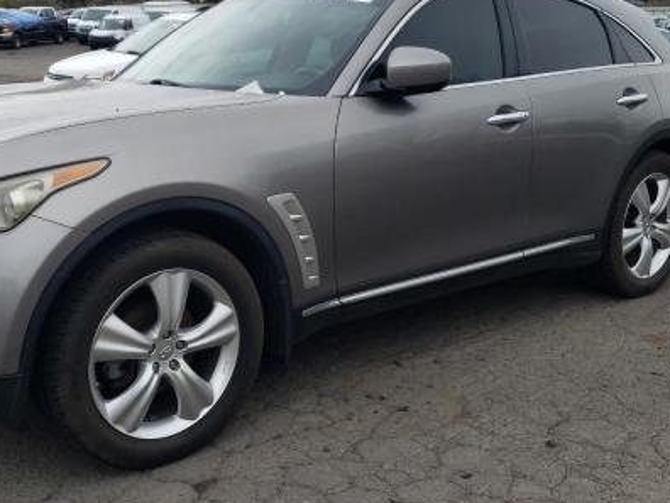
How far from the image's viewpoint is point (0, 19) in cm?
4230

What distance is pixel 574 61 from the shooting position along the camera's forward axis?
471 centimetres

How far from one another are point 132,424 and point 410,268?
1381mm

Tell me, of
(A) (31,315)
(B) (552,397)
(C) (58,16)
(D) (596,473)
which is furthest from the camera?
(C) (58,16)

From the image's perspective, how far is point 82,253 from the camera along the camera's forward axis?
2.83 metres

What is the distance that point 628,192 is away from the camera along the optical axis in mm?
4963

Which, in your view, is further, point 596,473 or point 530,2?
point 530,2

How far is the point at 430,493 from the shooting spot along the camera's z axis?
10.2ft

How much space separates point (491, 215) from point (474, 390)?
776 mm

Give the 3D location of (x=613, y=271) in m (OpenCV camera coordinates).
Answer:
(1.44, 0.11, 5.04)

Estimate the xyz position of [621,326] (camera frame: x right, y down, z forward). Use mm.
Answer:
(1425, 371, 4827)

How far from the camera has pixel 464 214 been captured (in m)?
4.06

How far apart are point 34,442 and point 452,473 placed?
1.49 metres

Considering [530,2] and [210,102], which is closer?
[210,102]

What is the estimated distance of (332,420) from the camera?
11.9ft

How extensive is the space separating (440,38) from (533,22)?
0.68 metres

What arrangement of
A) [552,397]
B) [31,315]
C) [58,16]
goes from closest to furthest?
1. [31,315]
2. [552,397]
3. [58,16]

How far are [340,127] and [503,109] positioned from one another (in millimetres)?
953

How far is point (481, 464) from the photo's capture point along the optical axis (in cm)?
331

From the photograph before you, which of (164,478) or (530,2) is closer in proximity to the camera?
(164,478)

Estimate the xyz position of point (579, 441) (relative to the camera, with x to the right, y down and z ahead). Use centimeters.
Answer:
(89, 69, 352)

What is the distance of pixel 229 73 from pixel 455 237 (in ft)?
3.90

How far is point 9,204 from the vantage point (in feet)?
9.12
